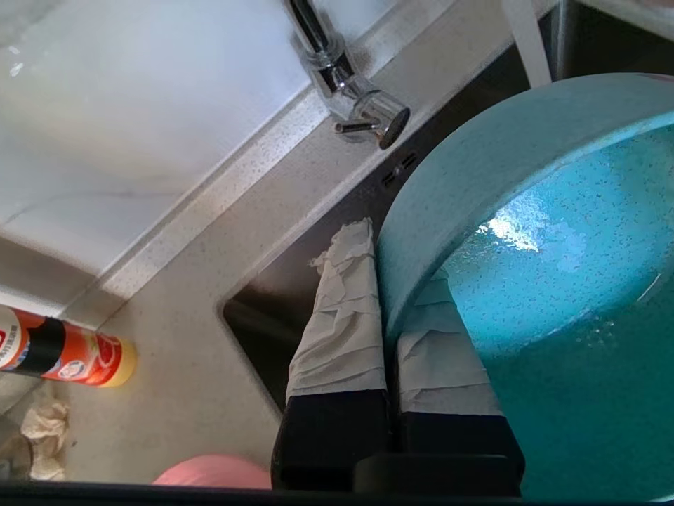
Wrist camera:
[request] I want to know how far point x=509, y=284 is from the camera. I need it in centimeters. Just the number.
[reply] 17.5
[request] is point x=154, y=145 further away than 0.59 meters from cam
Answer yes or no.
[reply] no
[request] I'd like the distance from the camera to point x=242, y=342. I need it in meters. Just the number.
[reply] 0.471
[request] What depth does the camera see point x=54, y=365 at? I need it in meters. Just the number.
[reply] 0.407
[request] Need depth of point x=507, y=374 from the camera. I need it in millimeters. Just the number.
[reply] 184
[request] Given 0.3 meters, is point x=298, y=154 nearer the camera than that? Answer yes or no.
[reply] no
